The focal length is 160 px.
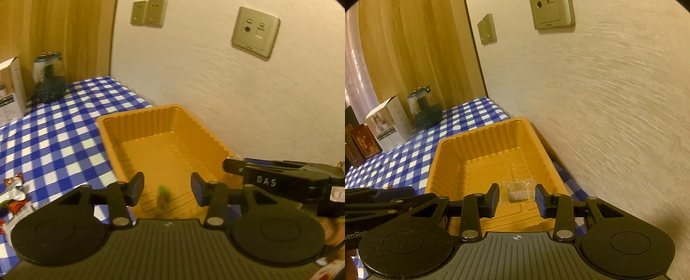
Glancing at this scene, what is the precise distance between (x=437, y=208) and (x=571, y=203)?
73 millimetres

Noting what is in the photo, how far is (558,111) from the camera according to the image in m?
0.26

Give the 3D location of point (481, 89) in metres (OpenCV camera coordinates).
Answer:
(-0.169, -0.283, 0.722)

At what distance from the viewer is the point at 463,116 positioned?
1.986 feet

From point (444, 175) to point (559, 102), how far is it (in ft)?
0.83

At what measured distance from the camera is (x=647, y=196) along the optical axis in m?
0.13

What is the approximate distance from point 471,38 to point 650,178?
762 millimetres

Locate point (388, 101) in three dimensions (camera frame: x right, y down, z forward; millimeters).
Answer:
(-498, -183, 457)

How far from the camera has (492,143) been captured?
376mm

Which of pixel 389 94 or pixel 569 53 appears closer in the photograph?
pixel 569 53

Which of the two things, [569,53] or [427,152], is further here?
[427,152]

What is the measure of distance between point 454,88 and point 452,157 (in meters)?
0.45

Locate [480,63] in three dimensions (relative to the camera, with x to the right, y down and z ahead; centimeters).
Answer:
(-16.3, -38.4, 64.0)

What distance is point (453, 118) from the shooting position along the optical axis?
2.035 feet

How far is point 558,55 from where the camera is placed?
0.19 metres

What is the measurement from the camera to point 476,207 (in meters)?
0.08

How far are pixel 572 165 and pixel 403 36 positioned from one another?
0.78 meters

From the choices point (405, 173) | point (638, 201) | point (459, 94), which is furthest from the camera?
point (459, 94)

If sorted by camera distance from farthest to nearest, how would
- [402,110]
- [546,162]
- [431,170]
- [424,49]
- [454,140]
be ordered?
[402,110]
[424,49]
[454,140]
[431,170]
[546,162]

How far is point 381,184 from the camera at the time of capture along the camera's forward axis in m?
0.37

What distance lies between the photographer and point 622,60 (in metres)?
0.11

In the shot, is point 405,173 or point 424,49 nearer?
point 405,173

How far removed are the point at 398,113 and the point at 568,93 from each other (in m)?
0.66
